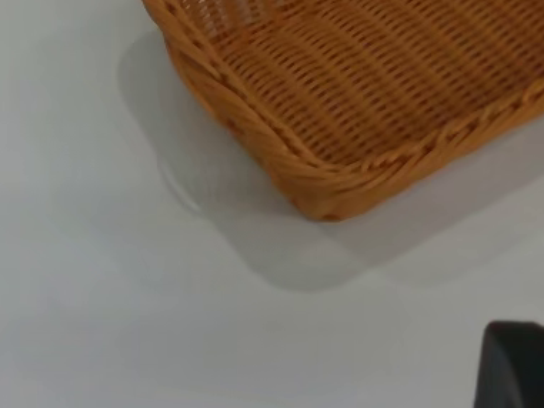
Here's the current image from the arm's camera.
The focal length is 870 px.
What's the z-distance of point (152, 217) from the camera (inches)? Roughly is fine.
18in
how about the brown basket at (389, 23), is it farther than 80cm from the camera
nope
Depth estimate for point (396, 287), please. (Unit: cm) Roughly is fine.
45cm
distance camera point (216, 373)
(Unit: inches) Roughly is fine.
17in
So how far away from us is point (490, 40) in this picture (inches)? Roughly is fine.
21in
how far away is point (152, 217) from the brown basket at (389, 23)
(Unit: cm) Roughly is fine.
19cm
